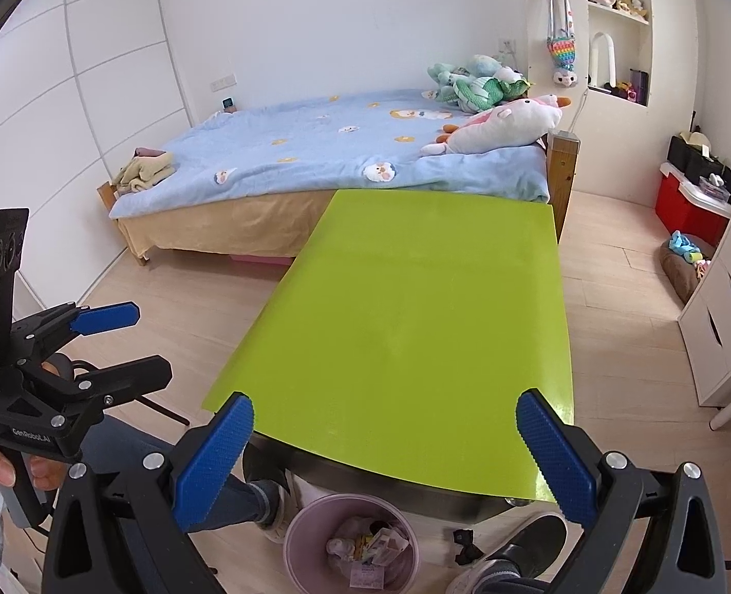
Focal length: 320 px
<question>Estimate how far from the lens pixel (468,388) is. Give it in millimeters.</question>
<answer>340</answer>
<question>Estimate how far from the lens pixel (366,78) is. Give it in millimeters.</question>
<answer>1511</answer>
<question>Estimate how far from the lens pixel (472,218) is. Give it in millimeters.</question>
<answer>578</answer>
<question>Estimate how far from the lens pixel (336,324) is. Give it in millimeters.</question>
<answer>442</answer>
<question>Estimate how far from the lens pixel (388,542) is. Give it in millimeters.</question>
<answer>474</answer>
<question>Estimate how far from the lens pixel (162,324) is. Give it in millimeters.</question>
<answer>1117</answer>
